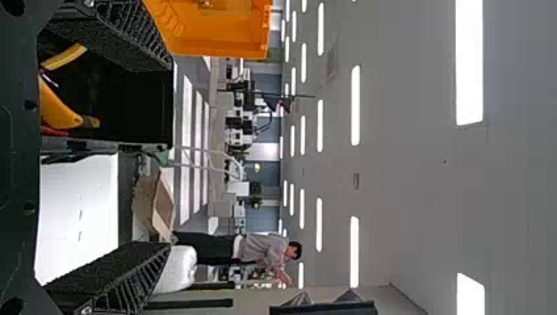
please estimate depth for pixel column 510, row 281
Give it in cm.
It's roughly 180.7 cm from the lens.
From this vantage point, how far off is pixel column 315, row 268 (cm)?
Maybe 695.4 cm.
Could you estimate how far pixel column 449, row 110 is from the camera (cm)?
Maybe 242.7 cm.
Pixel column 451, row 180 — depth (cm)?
Roughly 238.2 cm.
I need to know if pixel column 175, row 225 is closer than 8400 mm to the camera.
yes
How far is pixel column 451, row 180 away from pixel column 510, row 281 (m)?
It comes to 0.831 m.
